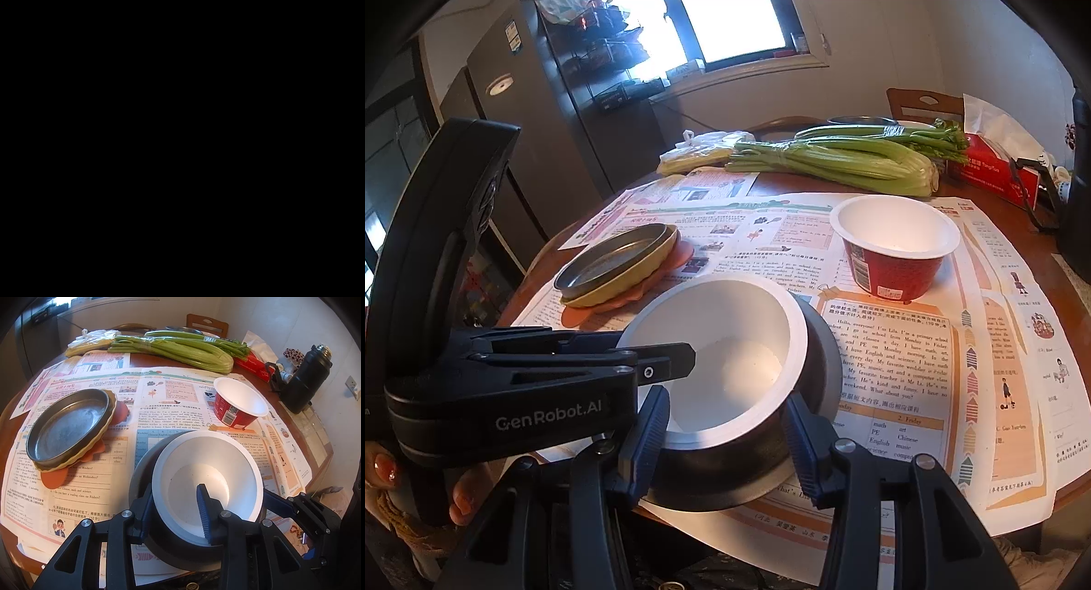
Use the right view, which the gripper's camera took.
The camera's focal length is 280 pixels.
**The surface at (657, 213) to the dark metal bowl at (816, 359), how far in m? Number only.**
0.405

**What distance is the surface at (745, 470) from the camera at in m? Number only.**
0.102

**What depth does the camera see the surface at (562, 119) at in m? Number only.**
0.744

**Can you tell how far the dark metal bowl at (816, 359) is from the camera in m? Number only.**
0.129

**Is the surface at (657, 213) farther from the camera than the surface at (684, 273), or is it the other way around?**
surface at (657, 213)

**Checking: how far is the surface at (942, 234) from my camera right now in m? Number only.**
0.176

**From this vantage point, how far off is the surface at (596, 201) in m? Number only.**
0.979

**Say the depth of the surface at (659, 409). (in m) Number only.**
0.099

